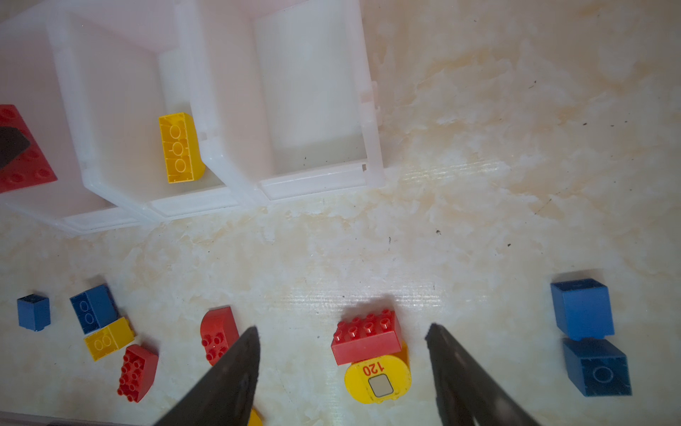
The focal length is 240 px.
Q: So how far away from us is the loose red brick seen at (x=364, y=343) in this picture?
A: 219 millimeters
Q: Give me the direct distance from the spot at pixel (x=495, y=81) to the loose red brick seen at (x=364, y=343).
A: 243 millimeters
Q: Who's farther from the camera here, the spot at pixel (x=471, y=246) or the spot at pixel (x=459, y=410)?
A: The spot at pixel (x=471, y=246)
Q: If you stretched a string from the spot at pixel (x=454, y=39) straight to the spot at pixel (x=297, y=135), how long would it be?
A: 161 millimeters
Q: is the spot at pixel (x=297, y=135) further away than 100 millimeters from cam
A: Yes
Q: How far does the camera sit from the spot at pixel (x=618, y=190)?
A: 193 millimeters
